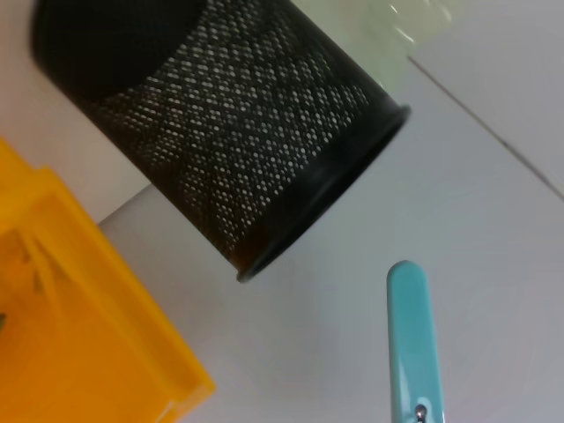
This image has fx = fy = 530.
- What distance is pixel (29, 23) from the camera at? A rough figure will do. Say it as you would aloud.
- seventeen centimetres
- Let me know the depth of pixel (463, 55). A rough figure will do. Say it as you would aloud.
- forty-six centimetres
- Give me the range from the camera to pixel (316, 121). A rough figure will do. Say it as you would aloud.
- fifteen centimetres
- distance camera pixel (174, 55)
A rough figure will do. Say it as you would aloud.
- sixteen centimetres
